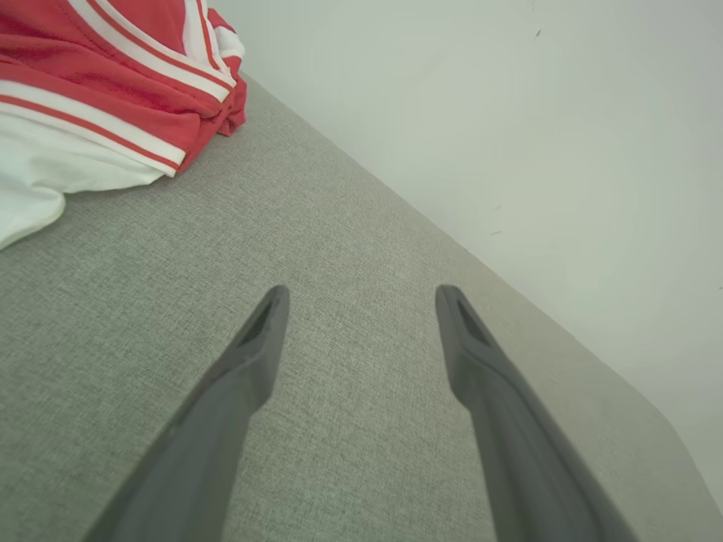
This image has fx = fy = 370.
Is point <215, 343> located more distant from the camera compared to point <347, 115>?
Nope.
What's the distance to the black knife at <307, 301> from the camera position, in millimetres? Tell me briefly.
I don't see any black knife in this image.
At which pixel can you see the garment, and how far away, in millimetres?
<26, 114>, 163 millimetres
